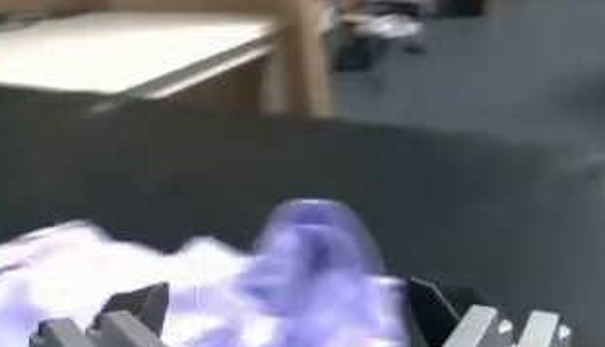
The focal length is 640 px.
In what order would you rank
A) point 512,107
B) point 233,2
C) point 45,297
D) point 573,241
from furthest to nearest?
point 512,107 > point 233,2 > point 573,241 > point 45,297

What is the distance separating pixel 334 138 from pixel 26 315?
38.1 centimetres

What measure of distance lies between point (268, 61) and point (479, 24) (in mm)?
3838

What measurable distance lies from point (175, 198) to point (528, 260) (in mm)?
278

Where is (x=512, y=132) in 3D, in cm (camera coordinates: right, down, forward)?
(88.4, -17.4, 276.2)

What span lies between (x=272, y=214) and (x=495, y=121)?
2582 millimetres

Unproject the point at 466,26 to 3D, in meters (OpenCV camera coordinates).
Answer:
(1.210, -1.098, 4.801)

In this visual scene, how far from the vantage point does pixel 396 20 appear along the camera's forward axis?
464.2 centimetres

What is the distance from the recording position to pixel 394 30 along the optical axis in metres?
4.439

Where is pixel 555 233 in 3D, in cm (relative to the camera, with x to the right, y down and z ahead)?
(16.5, 3.9, 43.2)

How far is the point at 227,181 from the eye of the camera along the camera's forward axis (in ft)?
1.823

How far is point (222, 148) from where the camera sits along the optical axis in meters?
0.625

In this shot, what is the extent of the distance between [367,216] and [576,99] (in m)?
2.906

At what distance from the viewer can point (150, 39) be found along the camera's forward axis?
4.171ft

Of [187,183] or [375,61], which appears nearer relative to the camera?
[187,183]

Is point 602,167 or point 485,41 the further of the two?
point 485,41

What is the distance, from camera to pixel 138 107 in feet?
2.543

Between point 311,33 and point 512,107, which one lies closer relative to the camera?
point 311,33

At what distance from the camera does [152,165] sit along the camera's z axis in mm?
605

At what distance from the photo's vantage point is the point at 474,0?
5.212 m

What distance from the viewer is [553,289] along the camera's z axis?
0.377 meters

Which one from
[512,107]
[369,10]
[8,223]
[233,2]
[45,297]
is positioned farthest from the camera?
[369,10]

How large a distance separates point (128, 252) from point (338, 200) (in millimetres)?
188
